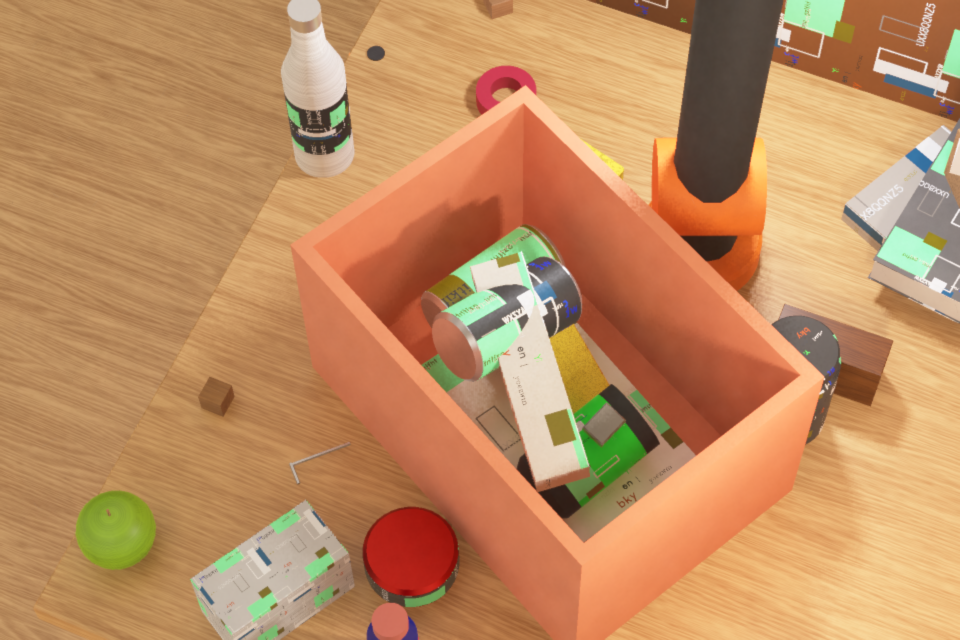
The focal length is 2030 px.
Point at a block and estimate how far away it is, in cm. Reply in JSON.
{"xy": [603, 424], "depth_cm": 174.0}
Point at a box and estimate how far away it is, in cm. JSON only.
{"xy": [536, 387], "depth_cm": 170.6}
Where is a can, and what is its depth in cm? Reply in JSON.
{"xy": [504, 318], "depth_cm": 171.5}
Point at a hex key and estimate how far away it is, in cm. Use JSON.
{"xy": [312, 457], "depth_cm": 186.4}
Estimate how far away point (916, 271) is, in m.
1.88
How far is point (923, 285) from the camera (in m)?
1.88
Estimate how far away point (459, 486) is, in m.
1.73
